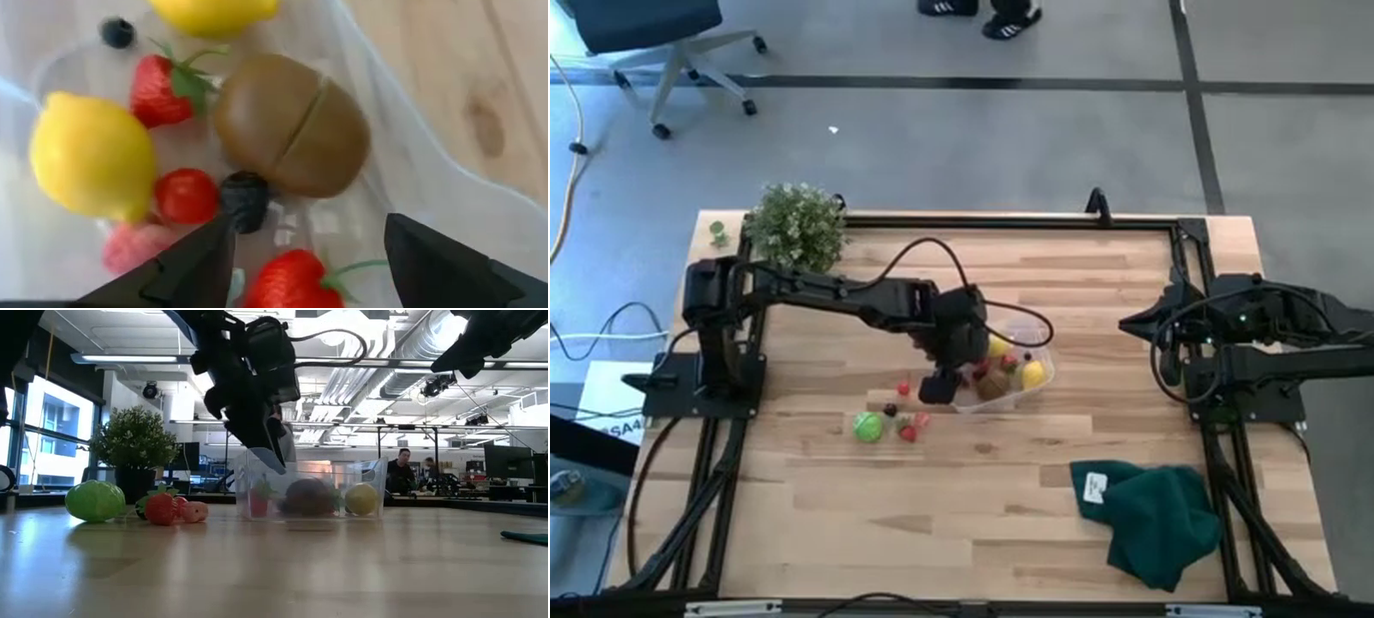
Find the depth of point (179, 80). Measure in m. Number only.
0.147

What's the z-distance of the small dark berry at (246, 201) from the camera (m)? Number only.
0.147

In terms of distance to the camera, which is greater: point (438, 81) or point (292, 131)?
point (438, 81)

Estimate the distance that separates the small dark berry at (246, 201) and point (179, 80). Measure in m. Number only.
0.057

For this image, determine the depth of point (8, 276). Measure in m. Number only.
0.152

